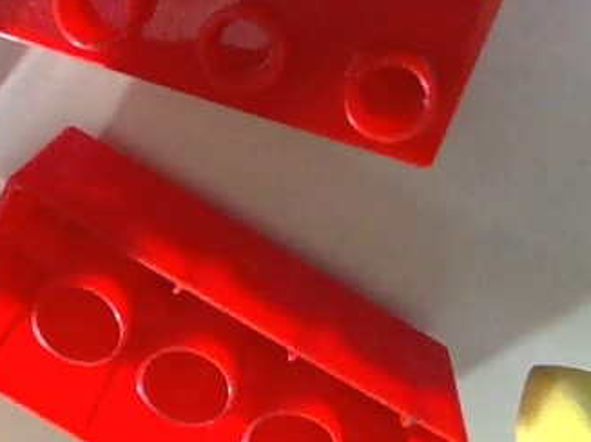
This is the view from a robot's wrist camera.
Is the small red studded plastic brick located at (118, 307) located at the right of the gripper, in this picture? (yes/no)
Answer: No.
